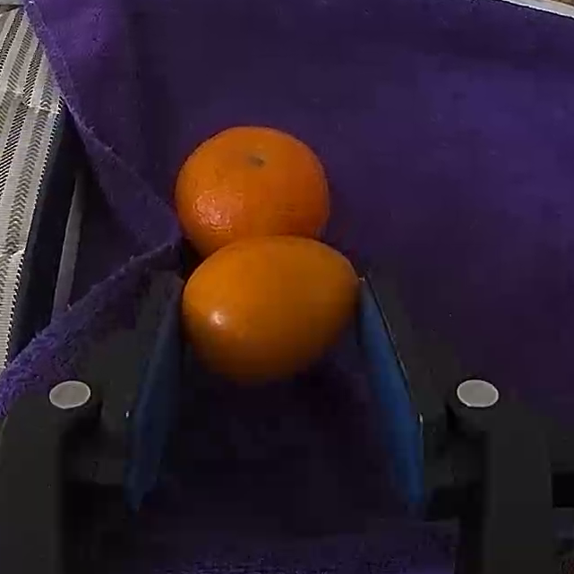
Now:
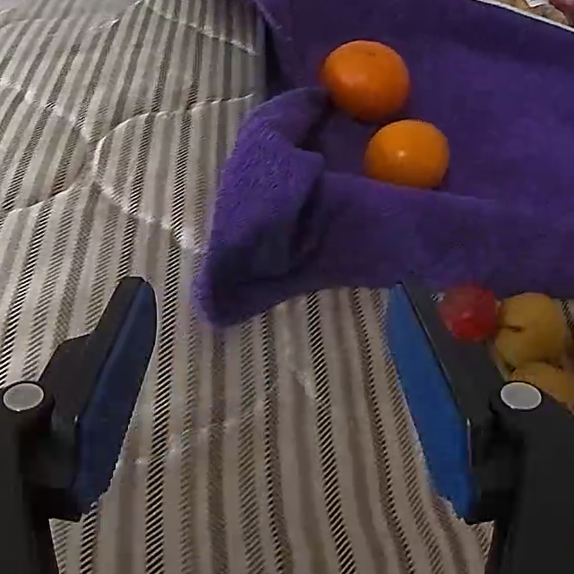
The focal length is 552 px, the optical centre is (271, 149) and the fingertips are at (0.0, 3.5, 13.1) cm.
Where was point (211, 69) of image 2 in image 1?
[21, 185]
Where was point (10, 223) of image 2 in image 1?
out of view
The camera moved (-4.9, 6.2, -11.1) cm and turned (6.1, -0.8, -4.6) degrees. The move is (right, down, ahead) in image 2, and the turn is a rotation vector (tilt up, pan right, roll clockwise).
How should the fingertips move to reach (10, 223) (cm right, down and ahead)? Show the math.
Match in image 1: out of view, so can't triangulate
Estimated depth: about 17.5 cm
Right of the camera: about -9.1 cm
Down from the camera: about 2.6 cm
From the fingertips = (right, down, depth) - fingertips = (-9.1, 2.6, 17.5) - (0.0, 3.5, 13.1) = (-9.1, -0.9, 4.4) cm
Would closing now pinch that exact spot? no
